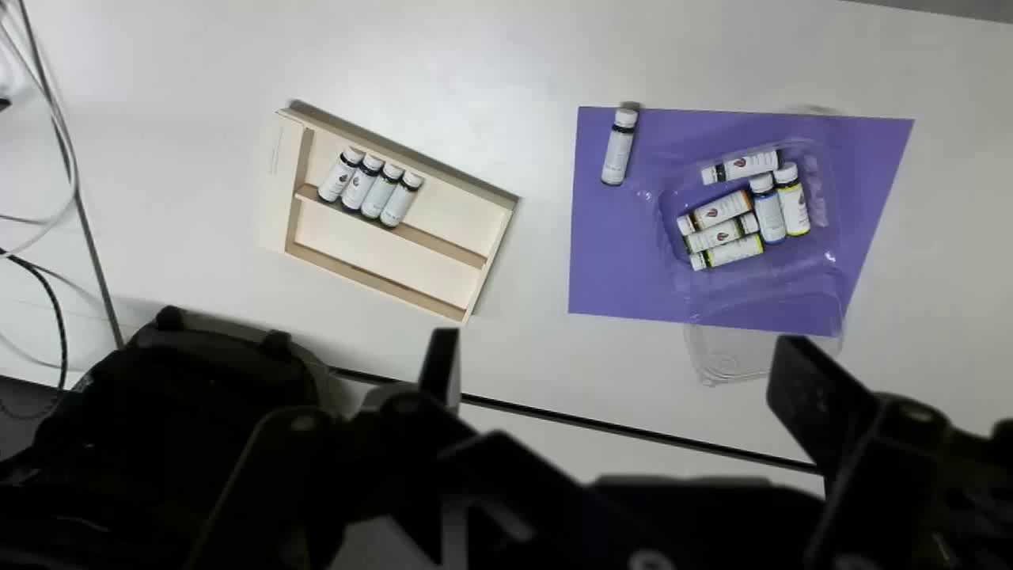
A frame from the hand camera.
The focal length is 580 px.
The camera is 63.0cm above the table.
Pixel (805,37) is 0.0cm above the table.
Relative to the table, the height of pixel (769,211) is 2.9cm.
